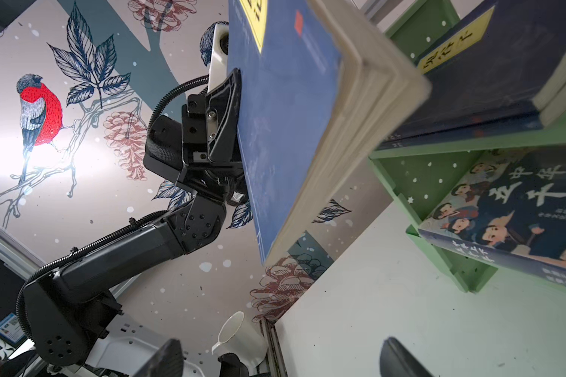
If a horizontal line sweeps up the photo from its bottom edge, which would it touch first, the cartoon-cover book located at (541, 212) or the yellow label located at (468, 36)?
the cartoon-cover book
Turn this photo upside down. Is the gripper then to the left or right of the yellow label located at (468, 36)?
right
Should the camera pan right to bring the yellow label located at (468, 36) to the centre of the shot?
yes
Nudging the cartoon-cover book located at (541, 212) sideways with fingers on its right side in the camera's view: away from the gripper or toward the gripper?
toward the gripper
